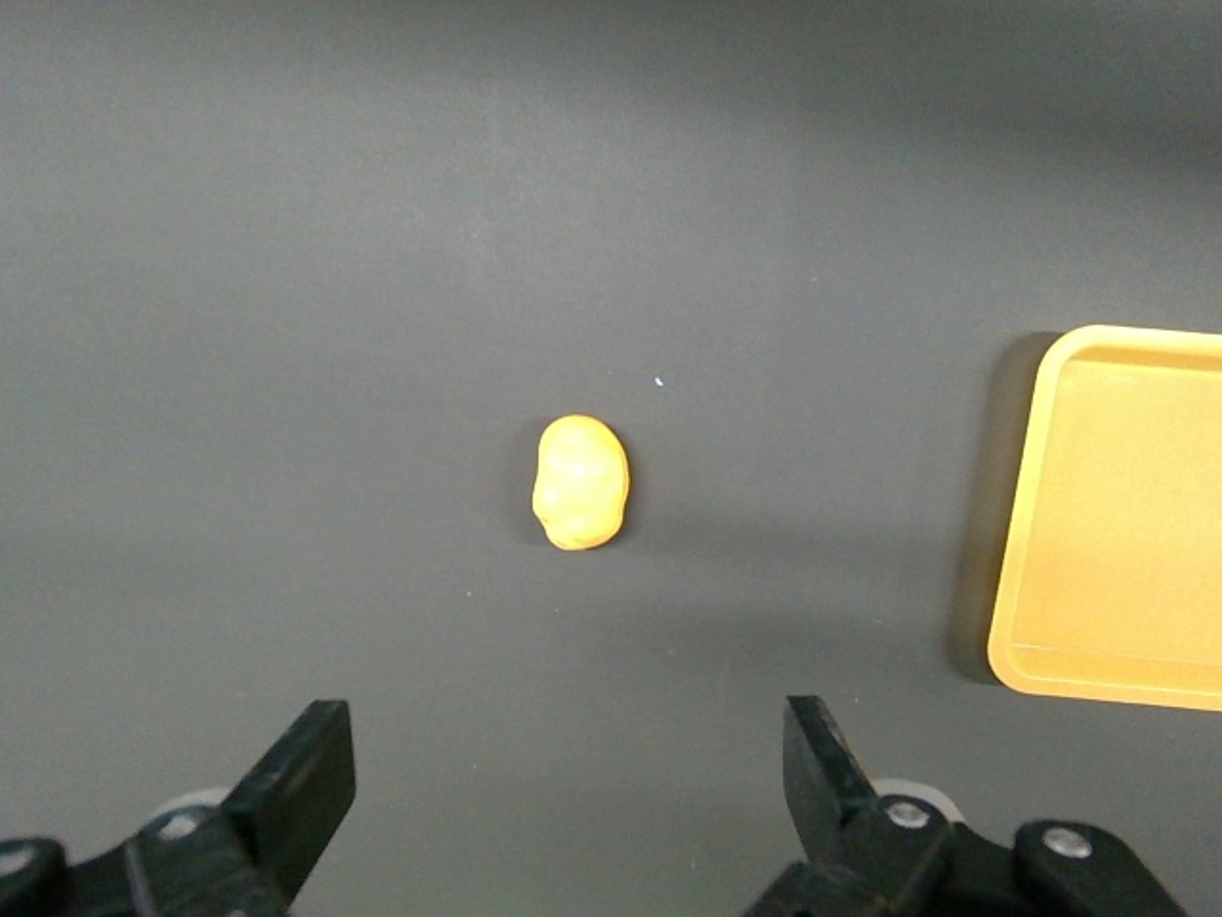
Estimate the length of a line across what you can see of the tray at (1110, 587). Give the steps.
Real span ≈ 26.5 cm
Edges: (1103, 698), (1134, 329)
Span in pixels = √((1134 - 1103)² + (698 - 329)²) = 370 px
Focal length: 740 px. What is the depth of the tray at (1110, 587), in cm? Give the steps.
Distance from the camera = focal length × real span / span in pixels = 740 × 26.5 / 370 = 53.0 cm
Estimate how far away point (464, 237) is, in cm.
51.8
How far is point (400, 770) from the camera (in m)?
0.596
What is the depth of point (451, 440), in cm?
54.5
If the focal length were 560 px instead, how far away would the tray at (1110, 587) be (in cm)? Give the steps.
Distance from the camera = focal length × real span / span in pixels = 560 × 26.5 / 370 = 40.1 cm
